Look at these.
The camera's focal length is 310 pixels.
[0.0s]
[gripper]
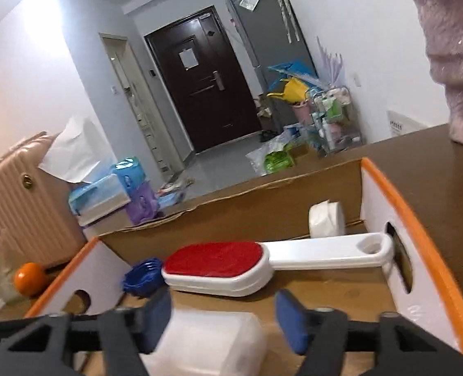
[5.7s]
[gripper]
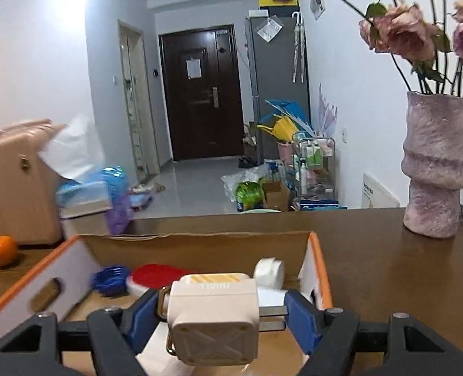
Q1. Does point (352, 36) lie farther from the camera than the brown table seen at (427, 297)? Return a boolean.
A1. true

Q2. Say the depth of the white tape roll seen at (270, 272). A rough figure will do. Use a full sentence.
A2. The camera sees the white tape roll seen at (270, 272) at a depth of 0.32 m.

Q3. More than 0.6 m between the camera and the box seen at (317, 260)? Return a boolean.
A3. false

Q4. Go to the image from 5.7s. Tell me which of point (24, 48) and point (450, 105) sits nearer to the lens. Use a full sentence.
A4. Point (24, 48) and point (450, 105) differ in depth, and the closer of them is point (450, 105).

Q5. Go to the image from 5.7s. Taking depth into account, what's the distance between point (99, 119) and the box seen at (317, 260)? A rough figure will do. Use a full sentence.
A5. distance from point (99, 119) to the box seen at (317, 260) is roughly 2.78 m

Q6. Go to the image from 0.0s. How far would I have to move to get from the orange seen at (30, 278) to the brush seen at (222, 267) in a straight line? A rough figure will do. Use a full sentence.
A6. The distance from the orange seen at (30, 278) to the brush seen at (222, 267) is 0.39 m.

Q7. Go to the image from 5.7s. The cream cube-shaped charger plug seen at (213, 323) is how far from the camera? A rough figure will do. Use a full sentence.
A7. The distance between the camera and the cream cube-shaped charger plug seen at (213, 323) comes out to 0.11 m.

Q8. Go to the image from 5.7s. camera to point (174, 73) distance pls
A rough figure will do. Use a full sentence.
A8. The camera is separated from point (174, 73) by 4.47 m.

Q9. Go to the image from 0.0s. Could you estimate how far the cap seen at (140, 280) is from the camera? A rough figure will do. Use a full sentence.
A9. The distance from the camera to the cap seen at (140, 280) is 0.32 m.

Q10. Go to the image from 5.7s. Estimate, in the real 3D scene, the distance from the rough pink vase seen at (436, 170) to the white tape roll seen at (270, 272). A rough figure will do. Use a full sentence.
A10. The straight-line distance between the rough pink vase seen at (436, 170) and the white tape roll seen at (270, 272) is 0.31 m.

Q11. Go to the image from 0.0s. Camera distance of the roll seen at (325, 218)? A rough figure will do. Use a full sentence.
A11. From the lens, the roll seen at (325, 218) is about 0.25 m away.

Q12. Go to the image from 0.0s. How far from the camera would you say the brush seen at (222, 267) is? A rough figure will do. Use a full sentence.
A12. Relative to the camera, the brush seen at (222, 267) sits at a depth of 0.26 m.

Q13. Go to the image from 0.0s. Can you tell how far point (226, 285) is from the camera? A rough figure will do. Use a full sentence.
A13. The depth of point (226, 285) is 0.25 m.

